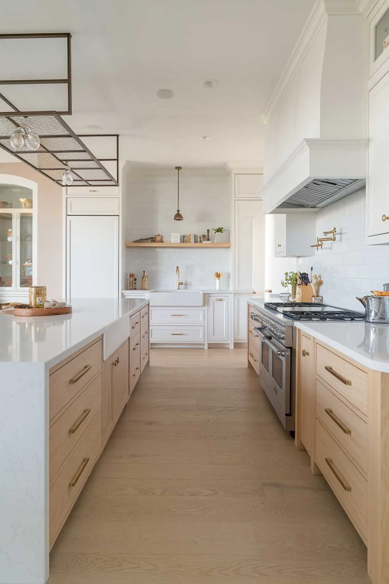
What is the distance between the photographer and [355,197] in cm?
268

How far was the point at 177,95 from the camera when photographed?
11.0ft

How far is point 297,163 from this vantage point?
2.46 m

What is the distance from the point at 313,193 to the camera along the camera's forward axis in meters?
2.75

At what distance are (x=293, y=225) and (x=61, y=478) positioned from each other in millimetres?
2983

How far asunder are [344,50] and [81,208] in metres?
4.13

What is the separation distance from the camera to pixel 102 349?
2.00 m

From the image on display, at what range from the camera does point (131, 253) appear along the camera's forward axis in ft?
19.5

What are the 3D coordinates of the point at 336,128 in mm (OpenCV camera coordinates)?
(876, -1006, 2221)

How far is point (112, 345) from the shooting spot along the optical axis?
7.19 feet

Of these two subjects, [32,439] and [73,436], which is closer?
[32,439]

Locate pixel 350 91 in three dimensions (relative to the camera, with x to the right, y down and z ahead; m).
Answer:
(0.96, -1.23, 2.21)

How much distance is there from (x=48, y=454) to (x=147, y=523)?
2.18 ft

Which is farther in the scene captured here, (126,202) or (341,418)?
(126,202)

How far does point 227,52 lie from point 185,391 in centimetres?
285

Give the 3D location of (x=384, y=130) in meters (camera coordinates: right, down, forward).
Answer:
(1.06, -0.90, 2.01)

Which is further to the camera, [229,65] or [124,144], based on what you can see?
[124,144]

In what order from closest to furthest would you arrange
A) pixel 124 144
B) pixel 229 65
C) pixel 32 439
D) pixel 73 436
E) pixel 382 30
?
pixel 32 439
pixel 73 436
pixel 382 30
pixel 229 65
pixel 124 144

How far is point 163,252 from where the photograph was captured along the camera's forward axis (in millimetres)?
5953

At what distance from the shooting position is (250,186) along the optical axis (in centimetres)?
539

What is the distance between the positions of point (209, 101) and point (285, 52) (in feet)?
3.08

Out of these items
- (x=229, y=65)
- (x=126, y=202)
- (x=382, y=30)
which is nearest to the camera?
(x=382, y=30)

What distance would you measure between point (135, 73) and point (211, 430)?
289cm
